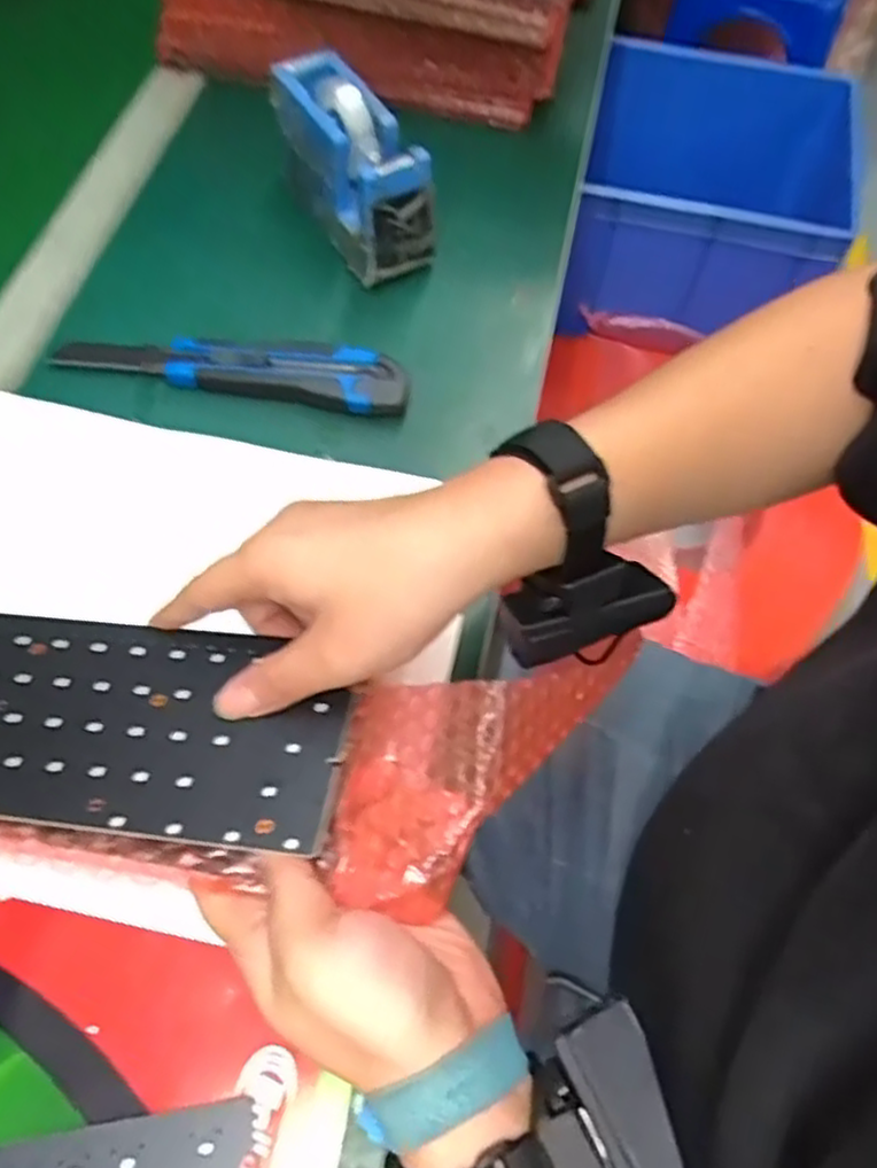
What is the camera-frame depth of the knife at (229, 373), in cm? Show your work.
Edges: (62, 346), (407, 401)
Real span across the view ≈ 20.6 cm
Span in pixels = √((407 - 62)² + (401 - 346)²) = 349 px
Focal length ≈ 800 px
Depth = focal length × real span / span in pixels = 800 × 20.6 / 349 = 47.2 cm
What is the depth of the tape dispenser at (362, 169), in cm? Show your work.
Edges: (286, 60), (424, 267)
Real span across the view ≈ 15.9 cm
Span in pixels = √((424 - 286)² + (267 - 60)²) = 249 px
Depth = focal length × real span / span in pixels = 800 × 15.9 / 249 = 51.1 cm
